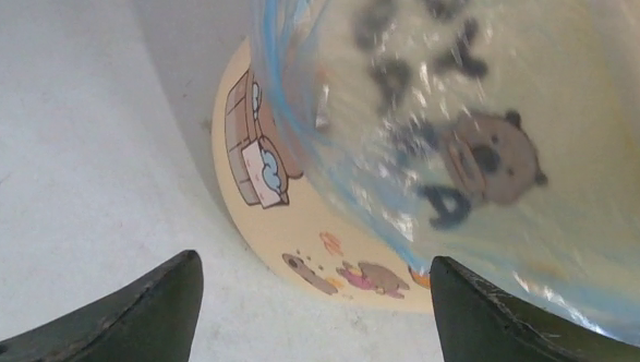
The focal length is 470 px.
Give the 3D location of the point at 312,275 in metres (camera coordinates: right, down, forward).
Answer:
(-0.004, 0.050, 0.247)

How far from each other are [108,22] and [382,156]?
20.7 cm

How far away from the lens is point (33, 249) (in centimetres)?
22.5

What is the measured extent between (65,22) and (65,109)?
5.0 centimetres

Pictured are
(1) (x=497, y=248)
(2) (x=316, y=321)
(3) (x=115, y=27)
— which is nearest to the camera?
(1) (x=497, y=248)

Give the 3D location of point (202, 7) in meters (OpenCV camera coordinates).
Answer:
(-0.078, -0.114, 0.316)

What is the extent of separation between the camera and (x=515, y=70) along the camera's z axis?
0.371ft

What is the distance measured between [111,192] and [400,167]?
6.92 inches

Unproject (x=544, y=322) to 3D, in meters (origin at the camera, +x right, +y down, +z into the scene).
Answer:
(0.044, 0.028, 0.090)

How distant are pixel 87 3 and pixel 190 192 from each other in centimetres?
12.0

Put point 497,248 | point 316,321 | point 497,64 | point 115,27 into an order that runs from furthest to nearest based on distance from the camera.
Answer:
point 316,321, point 115,27, point 497,248, point 497,64

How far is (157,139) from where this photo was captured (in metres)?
0.276

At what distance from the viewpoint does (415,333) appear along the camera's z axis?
368mm

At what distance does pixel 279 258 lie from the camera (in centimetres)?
25.5

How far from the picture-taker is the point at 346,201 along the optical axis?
0.170 meters

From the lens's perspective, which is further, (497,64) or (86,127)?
(86,127)

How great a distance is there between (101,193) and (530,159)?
215 millimetres

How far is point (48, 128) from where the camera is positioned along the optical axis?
24.2cm

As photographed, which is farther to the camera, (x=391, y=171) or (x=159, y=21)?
(x=159, y=21)

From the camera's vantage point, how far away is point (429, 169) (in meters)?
0.139

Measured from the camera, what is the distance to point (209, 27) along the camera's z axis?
0.315 meters

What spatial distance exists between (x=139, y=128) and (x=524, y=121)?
21.9cm
